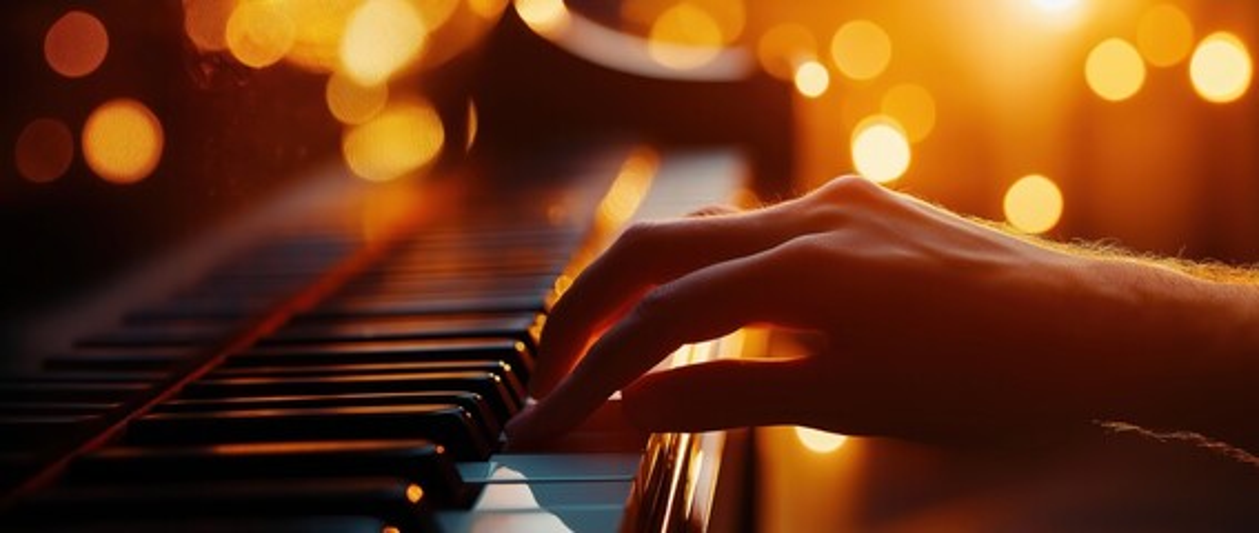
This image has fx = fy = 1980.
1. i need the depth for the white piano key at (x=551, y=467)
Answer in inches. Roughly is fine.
Approximately 21 inches.
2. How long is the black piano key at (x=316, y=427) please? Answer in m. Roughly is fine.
About 0.10 meters.
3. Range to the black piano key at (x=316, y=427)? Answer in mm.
540 millimeters, roughly.
